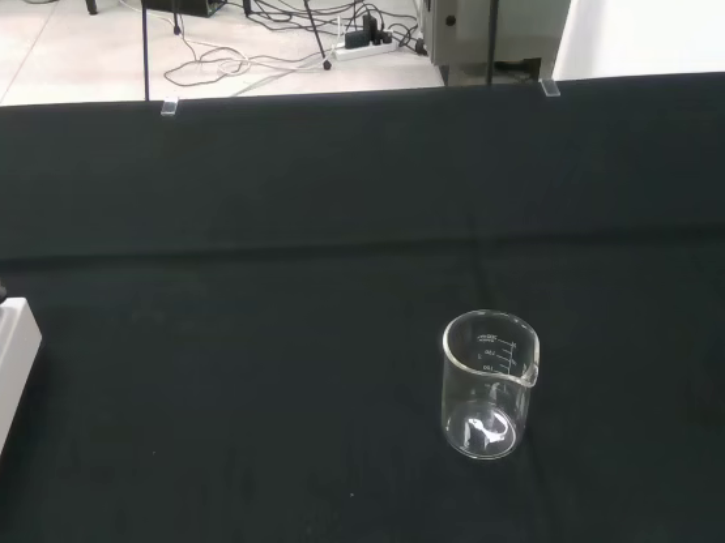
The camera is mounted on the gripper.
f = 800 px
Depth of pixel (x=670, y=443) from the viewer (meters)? 0.626 m
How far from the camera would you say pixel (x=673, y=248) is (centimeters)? 81.0 cm
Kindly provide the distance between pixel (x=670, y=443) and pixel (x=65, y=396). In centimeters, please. 48.3 cm
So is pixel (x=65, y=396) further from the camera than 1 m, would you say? no
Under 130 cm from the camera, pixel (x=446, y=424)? yes
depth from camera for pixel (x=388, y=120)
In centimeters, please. 100.0 cm
